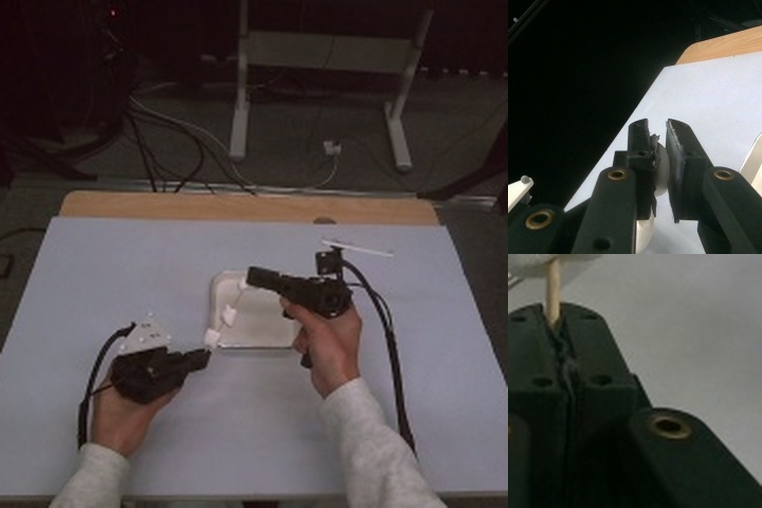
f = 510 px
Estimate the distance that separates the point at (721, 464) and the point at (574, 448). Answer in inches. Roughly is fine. Approximately 1in.
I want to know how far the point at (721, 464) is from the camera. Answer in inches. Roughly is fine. Approximately 3in.
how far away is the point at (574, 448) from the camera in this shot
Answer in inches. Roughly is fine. Approximately 3in.
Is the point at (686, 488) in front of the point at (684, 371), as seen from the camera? Yep.
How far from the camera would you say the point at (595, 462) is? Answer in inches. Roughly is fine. Approximately 3in.
